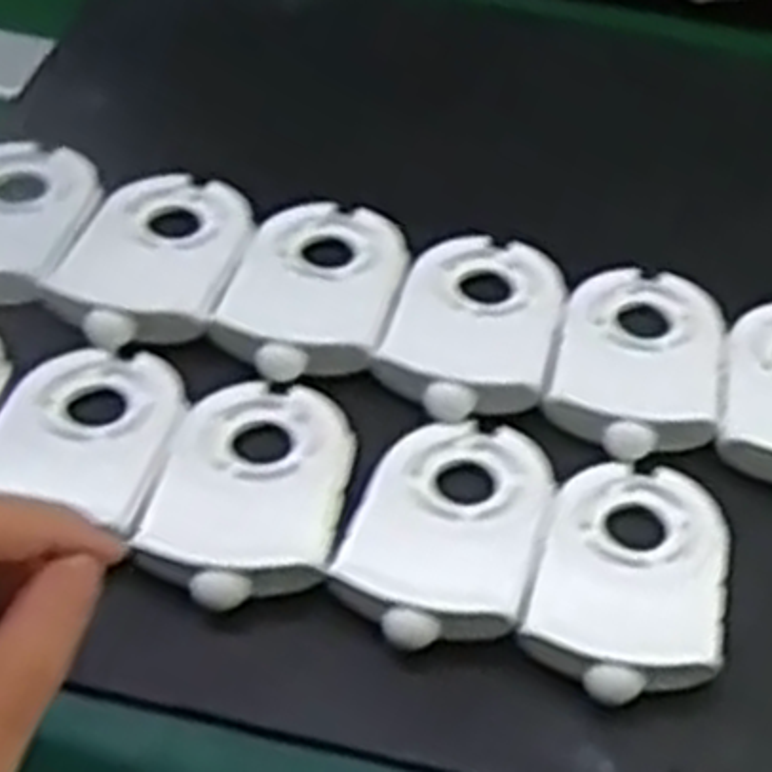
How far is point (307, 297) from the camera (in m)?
0.51
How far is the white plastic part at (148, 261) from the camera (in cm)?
51.7
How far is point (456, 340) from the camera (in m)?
0.50
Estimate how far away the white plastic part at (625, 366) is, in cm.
50.6
